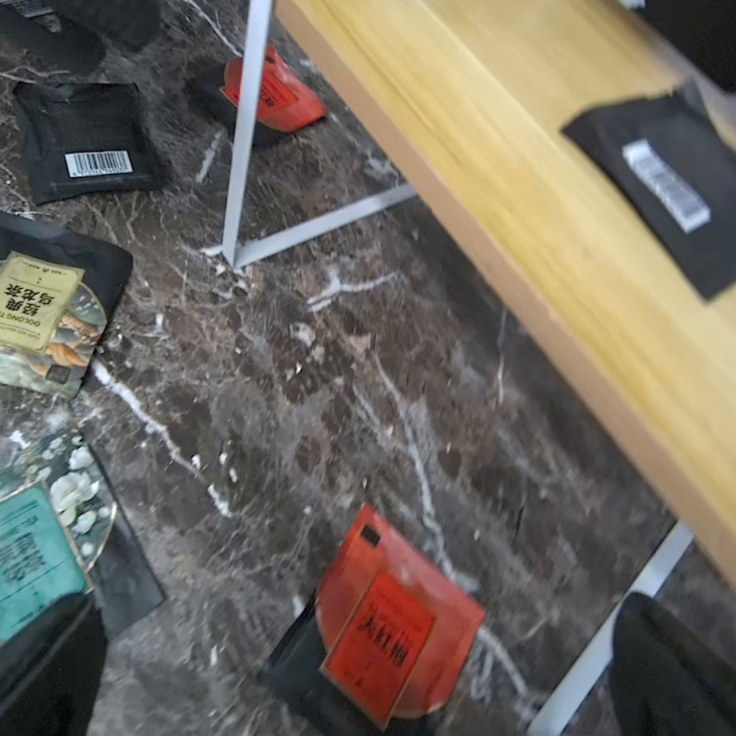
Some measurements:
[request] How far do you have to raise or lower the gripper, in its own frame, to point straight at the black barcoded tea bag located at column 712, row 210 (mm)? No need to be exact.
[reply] up by 38 mm
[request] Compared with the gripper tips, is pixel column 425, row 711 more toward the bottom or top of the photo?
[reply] bottom
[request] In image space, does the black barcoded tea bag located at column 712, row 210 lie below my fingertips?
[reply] no
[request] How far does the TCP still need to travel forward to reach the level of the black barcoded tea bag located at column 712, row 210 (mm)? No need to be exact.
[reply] 124 mm
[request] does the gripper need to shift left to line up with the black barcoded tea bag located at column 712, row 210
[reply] no
